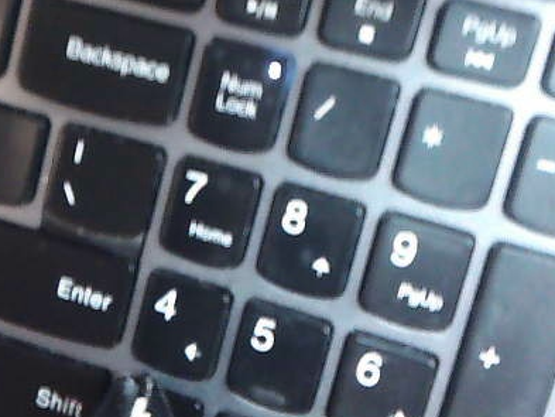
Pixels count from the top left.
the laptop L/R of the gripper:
right
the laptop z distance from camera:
0.097 m
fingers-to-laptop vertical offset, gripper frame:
up 0.035 m
